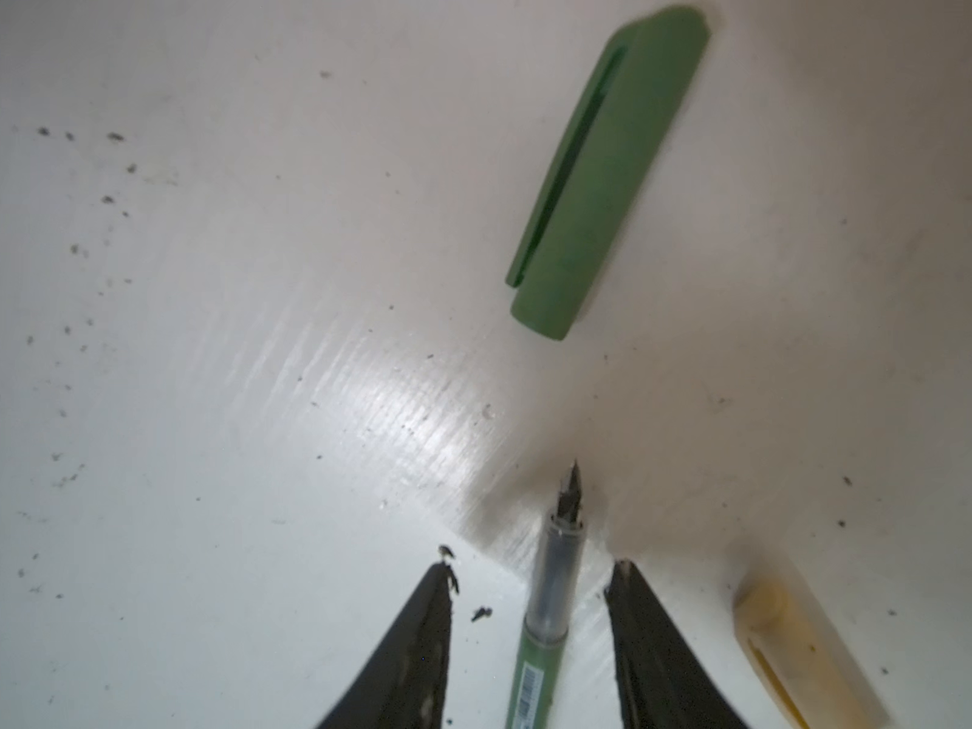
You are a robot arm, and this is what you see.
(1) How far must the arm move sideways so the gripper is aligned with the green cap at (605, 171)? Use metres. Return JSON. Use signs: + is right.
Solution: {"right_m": 0.015}
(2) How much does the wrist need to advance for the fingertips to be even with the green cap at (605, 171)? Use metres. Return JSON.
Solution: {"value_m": 0.020}
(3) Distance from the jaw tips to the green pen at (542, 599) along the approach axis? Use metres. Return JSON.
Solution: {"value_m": 0.005}
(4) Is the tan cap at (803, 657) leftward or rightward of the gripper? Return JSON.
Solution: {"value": "right"}
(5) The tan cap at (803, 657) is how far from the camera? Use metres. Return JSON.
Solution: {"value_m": 0.098}
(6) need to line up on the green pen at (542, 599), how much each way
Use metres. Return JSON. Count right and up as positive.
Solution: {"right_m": 0.004, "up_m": -0.013}
